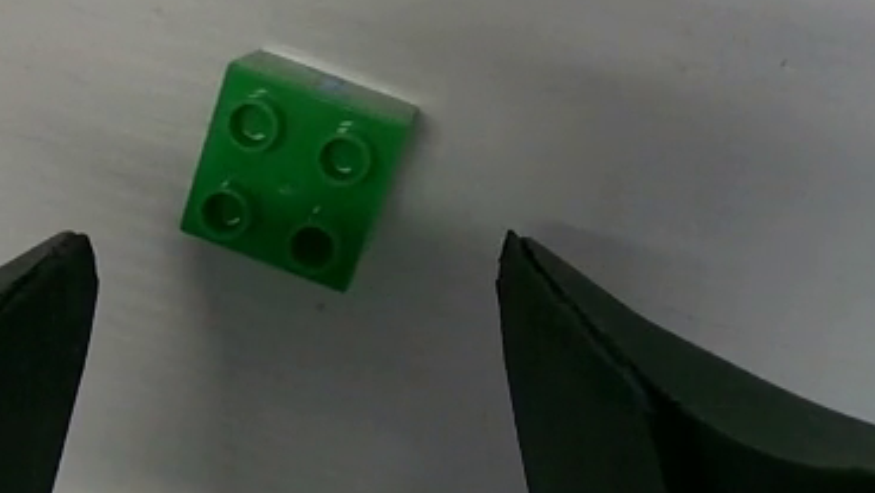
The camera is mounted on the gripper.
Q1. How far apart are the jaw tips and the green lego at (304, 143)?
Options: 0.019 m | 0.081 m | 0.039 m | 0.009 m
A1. 0.019 m

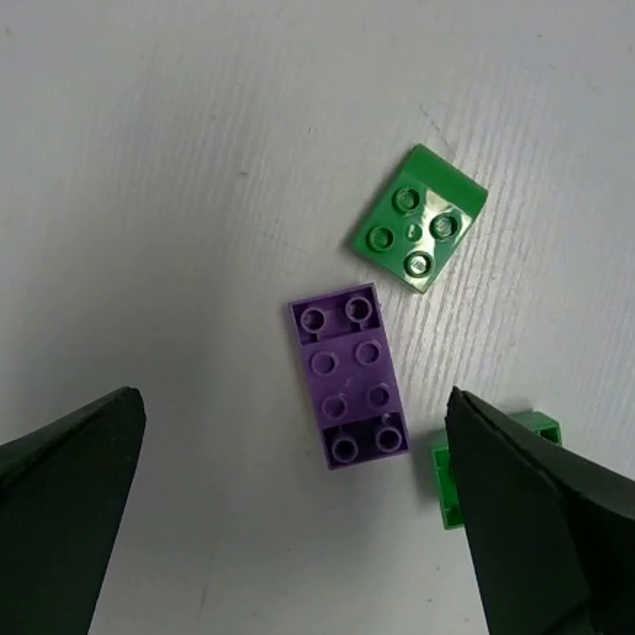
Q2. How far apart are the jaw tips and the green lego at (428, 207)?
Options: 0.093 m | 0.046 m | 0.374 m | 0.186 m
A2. 0.093 m

